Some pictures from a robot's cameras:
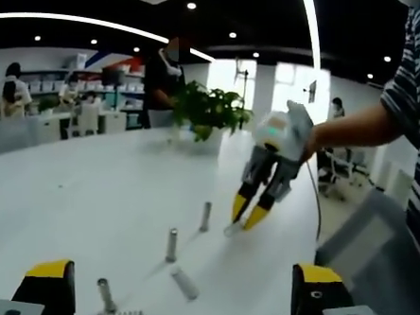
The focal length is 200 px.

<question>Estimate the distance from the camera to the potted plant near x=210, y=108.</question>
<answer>0.85 m</answer>
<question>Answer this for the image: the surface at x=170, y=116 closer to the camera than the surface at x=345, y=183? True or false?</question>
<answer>true</answer>
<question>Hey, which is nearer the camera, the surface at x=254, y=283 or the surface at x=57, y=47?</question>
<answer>the surface at x=254, y=283</answer>
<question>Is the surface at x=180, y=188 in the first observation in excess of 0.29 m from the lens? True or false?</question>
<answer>true</answer>
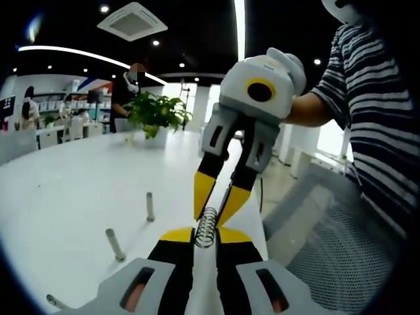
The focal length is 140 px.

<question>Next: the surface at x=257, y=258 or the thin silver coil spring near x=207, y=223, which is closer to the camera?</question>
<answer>the surface at x=257, y=258</answer>
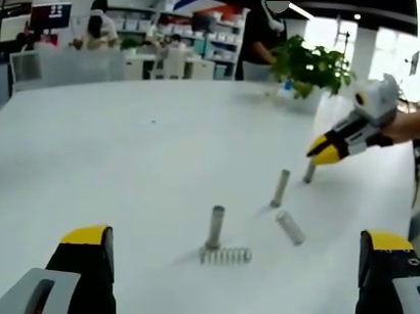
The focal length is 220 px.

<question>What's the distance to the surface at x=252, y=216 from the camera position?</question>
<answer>0.28 m</answer>
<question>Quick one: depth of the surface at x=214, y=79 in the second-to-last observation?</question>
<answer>4.38 m</answer>
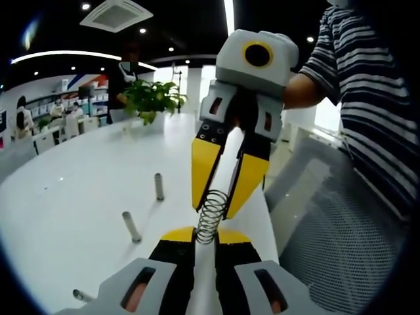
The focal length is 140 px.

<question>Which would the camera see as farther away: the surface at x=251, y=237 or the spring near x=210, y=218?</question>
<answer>the surface at x=251, y=237</answer>
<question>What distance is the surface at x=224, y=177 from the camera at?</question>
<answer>0.36 m</answer>
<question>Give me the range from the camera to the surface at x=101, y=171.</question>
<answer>0.33 m</answer>
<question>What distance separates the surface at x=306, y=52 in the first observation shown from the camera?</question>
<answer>3.70 m</answer>
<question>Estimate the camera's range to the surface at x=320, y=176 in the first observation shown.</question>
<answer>3.03 m</answer>
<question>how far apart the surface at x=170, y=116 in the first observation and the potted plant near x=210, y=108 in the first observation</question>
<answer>0.73 m</answer>
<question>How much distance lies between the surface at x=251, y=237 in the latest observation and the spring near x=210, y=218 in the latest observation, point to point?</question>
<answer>0.15 m</answer>
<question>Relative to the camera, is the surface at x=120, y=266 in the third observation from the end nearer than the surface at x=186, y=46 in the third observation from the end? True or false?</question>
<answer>true</answer>
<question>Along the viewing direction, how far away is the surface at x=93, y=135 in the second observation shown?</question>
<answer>2.13 m</answer>
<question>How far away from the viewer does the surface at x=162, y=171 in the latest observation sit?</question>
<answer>0.36 m</answer>
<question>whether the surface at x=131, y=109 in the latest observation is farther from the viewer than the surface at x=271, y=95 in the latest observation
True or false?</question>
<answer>true</answer>
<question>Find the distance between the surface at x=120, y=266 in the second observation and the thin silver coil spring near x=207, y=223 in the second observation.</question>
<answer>0.14 m</answer>
